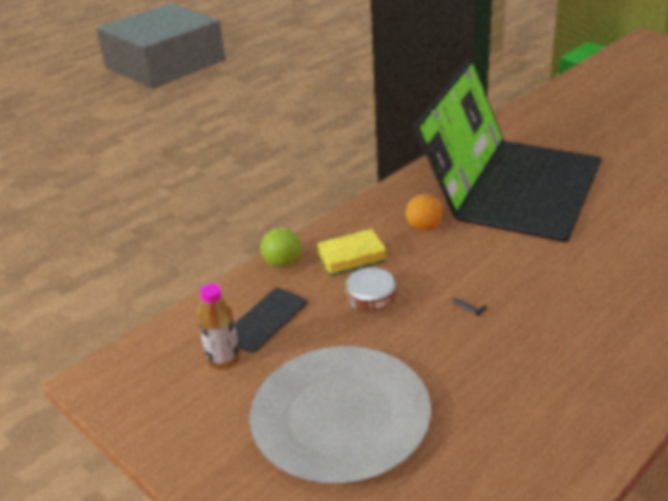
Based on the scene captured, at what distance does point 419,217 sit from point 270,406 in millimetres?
496

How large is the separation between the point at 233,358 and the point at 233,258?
4.595 ft

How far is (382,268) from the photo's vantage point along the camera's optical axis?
4.779ft

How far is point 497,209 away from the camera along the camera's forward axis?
1.564 metres

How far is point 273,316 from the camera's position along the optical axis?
1356 mm

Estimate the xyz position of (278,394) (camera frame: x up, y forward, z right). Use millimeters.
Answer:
(-213, 1208, -82)

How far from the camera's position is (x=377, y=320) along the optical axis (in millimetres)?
1343

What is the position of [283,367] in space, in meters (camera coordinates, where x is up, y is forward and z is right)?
(-0.179, 1.247, -0.077)

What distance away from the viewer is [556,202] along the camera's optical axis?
1.569 meters

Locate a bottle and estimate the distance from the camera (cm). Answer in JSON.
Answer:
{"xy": [217, 328], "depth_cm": 122.6}

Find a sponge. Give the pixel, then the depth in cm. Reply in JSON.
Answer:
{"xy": [350, 253], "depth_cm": 145.0}

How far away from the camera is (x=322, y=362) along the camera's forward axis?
125.5cm

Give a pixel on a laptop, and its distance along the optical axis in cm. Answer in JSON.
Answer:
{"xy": [500, 167], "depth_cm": 168.9}

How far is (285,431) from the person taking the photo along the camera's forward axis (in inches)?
45.48

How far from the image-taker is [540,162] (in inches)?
66.73

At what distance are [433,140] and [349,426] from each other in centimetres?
60.7

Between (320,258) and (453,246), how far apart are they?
0.247m
